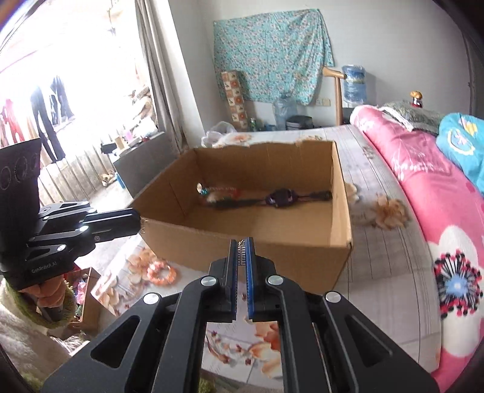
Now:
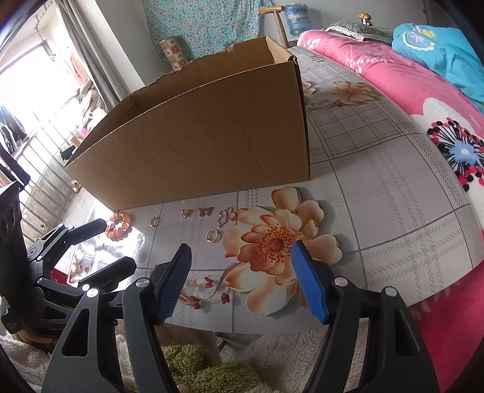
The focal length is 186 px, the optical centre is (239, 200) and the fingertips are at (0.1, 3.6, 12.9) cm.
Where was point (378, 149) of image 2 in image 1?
[386, 281]
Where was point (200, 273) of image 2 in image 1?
[234, 341]
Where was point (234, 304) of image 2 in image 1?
[253, 366]
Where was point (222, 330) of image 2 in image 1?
[239, 380]
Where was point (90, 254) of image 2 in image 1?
[125, 284]
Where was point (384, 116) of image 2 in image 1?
[404, 248]
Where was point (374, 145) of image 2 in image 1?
[385, 277]
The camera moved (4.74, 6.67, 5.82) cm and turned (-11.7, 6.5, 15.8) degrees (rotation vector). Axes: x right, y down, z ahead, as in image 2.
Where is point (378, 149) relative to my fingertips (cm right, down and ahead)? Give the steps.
Same point in image 1: (386, 281)
Lens distortion: too large to triangulate
Estimated depth ~ 14.7 cm
Right of the camera ~ 14.2 cm
Down from the camera ~ -5.2 cm
Offset = (right, down, depth) - fingertips = (14.2, -5.2, 14.7) - (0.1, 3.6, 12.9) = (14.1, -8.8, 1.8) cm
Would closing now pinch that exact spot? no
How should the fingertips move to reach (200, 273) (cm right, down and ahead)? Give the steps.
Same point in image 1: (234, 341)
Lens distortion: too large to triangulate
Estimated depth ~ 15.2 cm
Right of the camera ~ -3.4 cm
Down from the camera ~ 6.4 cm
Offset = (right, down, depth) - fingertips = (-3.4, 6.4, 15.2) - (0.1, 3.6, 12.9) = (-3.5, 2.8, 2.3) cm
Would closing now pinch that exact spot? no
